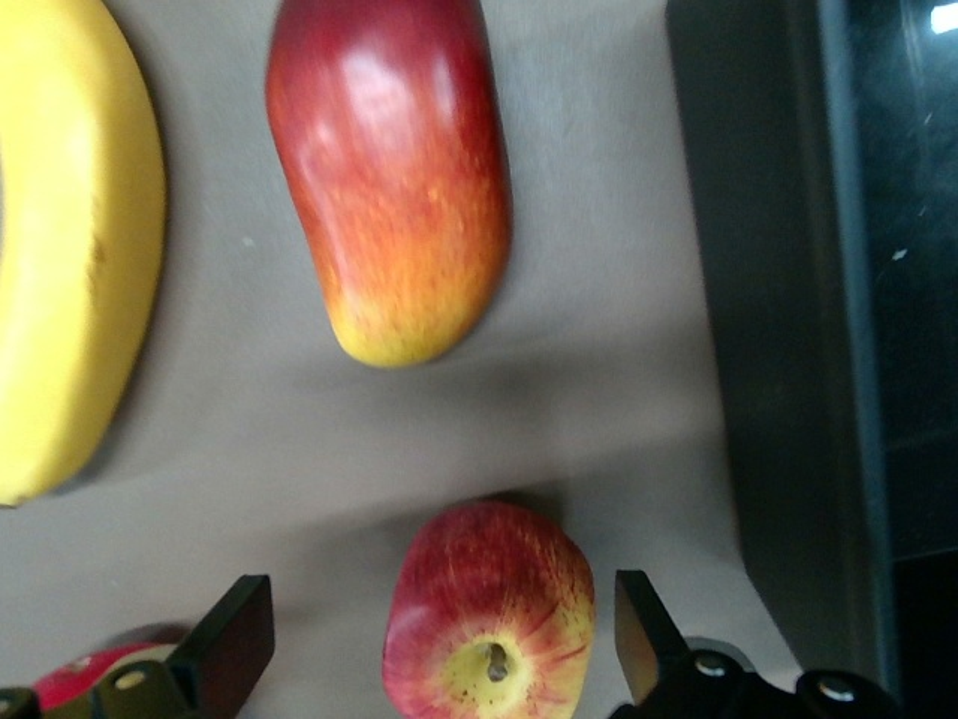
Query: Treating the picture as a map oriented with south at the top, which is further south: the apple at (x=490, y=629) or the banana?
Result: the banana
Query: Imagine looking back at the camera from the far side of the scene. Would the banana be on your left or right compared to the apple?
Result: right
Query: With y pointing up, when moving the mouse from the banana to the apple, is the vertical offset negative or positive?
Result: negative
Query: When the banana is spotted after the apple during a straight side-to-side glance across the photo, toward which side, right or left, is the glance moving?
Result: left
